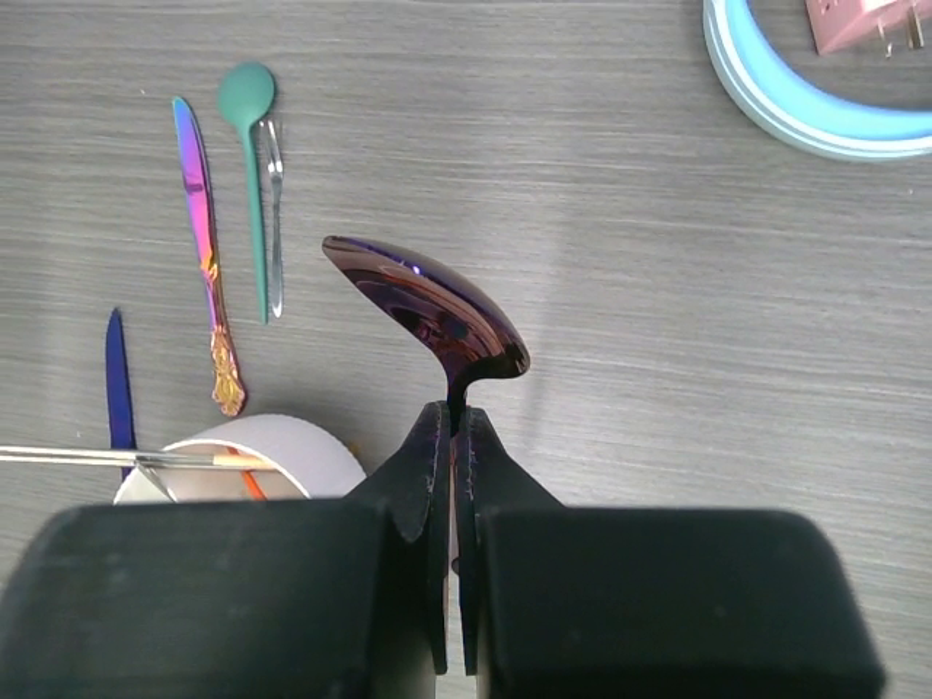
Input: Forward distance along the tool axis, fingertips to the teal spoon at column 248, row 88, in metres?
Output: 0.298 m.
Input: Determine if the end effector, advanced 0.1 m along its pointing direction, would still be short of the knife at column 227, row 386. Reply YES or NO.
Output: YES.
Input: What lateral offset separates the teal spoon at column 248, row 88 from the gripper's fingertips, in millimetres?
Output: Left 147 mm.
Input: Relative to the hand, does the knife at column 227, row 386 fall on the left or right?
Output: Left.
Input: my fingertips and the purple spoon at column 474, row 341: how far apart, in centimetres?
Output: 3.2 cm.
